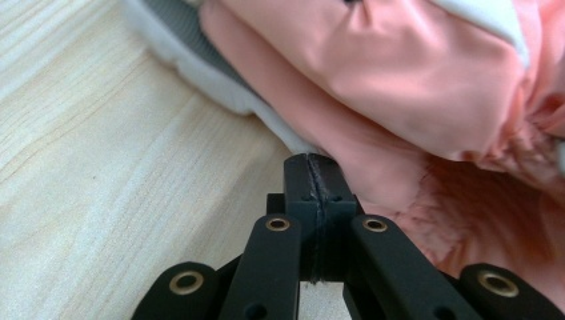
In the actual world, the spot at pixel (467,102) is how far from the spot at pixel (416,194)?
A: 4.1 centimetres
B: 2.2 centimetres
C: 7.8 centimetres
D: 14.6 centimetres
A
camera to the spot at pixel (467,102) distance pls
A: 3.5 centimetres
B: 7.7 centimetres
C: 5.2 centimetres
B
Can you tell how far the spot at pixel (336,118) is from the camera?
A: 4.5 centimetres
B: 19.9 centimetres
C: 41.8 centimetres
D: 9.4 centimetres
D
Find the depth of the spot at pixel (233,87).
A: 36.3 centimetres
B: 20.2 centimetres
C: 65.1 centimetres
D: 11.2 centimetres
D
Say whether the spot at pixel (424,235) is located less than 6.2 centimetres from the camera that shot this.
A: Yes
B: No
B
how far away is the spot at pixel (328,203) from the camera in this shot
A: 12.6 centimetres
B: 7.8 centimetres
B
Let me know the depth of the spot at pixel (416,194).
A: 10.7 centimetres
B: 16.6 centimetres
A
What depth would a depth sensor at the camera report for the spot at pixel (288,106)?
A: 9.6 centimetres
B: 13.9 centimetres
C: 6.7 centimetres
A
